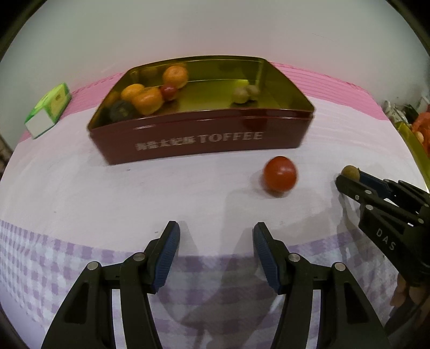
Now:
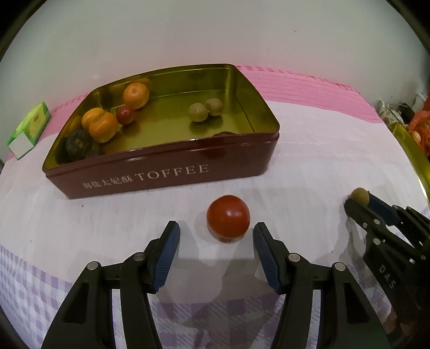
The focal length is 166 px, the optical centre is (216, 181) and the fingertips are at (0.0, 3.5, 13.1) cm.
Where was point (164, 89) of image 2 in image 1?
[200, 75]
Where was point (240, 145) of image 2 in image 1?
[281, 118]
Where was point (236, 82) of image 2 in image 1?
[267, 74]
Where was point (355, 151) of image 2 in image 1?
[367, 141]
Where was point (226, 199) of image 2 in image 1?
[279, 158]
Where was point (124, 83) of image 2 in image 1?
[159, 66]
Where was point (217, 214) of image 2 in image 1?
[273, 169]
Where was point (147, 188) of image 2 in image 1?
[201, 152]
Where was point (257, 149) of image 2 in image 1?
[295, 124]
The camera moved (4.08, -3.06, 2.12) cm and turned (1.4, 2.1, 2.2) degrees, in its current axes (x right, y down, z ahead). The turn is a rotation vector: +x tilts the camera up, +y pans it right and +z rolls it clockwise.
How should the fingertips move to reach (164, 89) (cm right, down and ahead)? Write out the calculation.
Same point in image 1: (200, 75)
Lens distortion: too large to triangulate
Depth by eye ≈ 22.7 cm
Right of the camera ≈ -8.4 cm
Down from the camera ≈ -14.8 cm
Offset = (right, down, depth) - fingertips = (-8.4, -14.8, 22.7) - (0.0, 3.5, 13.1) = (-8.4, -18.3, 9.6) cm
Between the fingers? no
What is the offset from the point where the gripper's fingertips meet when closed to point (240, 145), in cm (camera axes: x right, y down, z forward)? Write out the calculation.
Same point in image 1: (281, 118)
Lens distortion: too large to triangulate
Depth by eye ≈ 11.6 cm
Right of the camera = (x - centre x) · depth / focal length = (240 - 216) · 11.6 / 166 = 1.7 cm
Down from the camera = (y - centre y) · depth / focal length = (145 - 181) · 11.6 / 166 = -2.5 cm
Offset = (right, down, depth) - fingertips = (1.7, -2.5, 11.6) - (0.0, 3.5, 13.1) = (1.7, -6.0, -1.5) cm
Between the fingers? no
